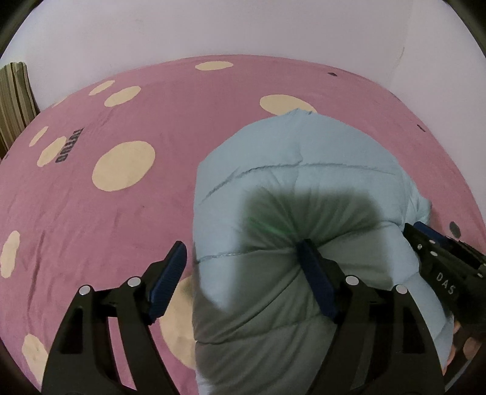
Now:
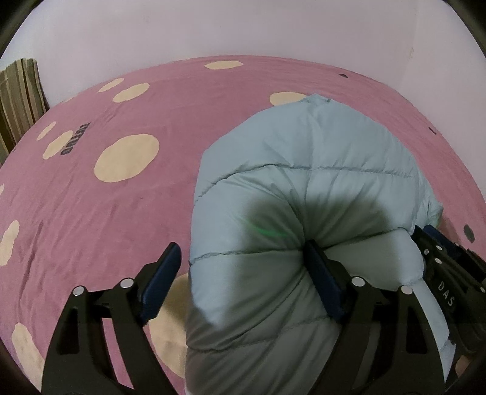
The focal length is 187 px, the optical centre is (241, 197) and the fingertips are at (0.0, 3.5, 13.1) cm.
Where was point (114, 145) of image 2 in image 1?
[110, 152]
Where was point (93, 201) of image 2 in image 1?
[95, 210]
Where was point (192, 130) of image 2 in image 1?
[186, 137]
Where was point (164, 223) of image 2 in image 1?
[167, 230]
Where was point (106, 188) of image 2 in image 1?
[107, 197]
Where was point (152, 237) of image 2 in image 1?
[156, 244]
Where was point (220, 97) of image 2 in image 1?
[212, 102]
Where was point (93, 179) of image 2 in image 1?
[93, 187]
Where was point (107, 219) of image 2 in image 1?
[112, 228]
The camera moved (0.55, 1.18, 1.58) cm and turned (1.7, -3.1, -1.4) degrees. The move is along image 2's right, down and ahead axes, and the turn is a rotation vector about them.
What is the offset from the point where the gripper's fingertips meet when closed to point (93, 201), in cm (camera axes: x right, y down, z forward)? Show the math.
Same point in image 1: (95, 210)
Lens distortion: too large to triangulate
Depth ≈ 16.6 cm
Right of the camera ≈ -17.1 cm
Down from the camera ≈ 0.5 cm
From the fingertips = (right, down, depth) - fingertips = (-17.1, 0.5, 16.6) - (0.0, 3.5, 13.1) = (-17.1, -3.0, 3.5) cm
Between the fingers? no
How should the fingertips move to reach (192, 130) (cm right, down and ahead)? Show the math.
Same point in image 1: (186, 137)
Lens distortion: small
Corrected for the turn = (186, 137) rotated by (-1.7, 3.1, 1.4) degrees = (199, 143)
Disparity in y = 143 - 130 = 13 px
Pixels from centre = 143 - 197 = -54 px
Depth = (focal length · move down - pixels from centre · move ahead) / disparity = (187 · 1.18 - (-54) · 1.58) / 13 = (220.66 - (-85.32)) / 13 = 305.98 / 13 = 23.5 cm
Right of the camera ≈ -6.7 cm
Down from the camera ≈ -9.1 cm
From the fingertips = (right, down, depth) - fingertips = (-6.7, -9.1, 23.5) - (0.0, 3.5, 13.1) = (-6.7, -12.6, 10.4) cm
Between the fingers? no
